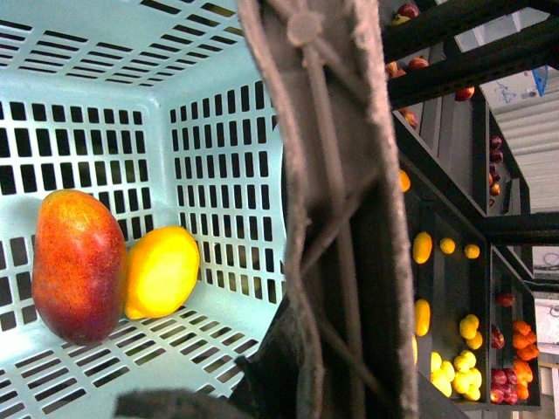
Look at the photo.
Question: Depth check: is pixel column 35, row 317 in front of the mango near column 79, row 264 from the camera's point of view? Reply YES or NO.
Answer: NO.

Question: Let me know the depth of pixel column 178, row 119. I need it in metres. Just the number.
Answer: 0.319

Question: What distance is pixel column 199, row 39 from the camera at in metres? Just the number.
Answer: 0.229

